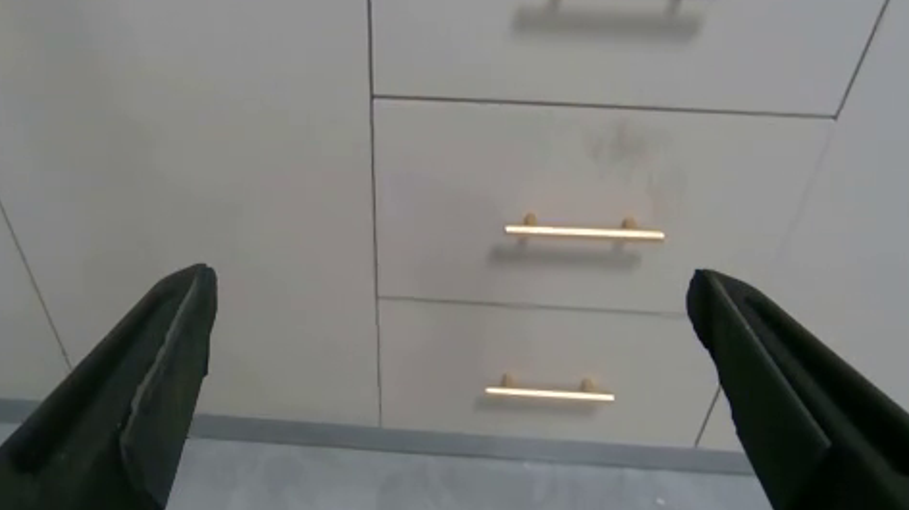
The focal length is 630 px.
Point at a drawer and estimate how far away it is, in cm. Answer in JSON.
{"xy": [488, 35], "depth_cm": 53.5}
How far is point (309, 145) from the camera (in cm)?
61.0
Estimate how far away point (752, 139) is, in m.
0.568
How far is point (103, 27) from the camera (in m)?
0.555
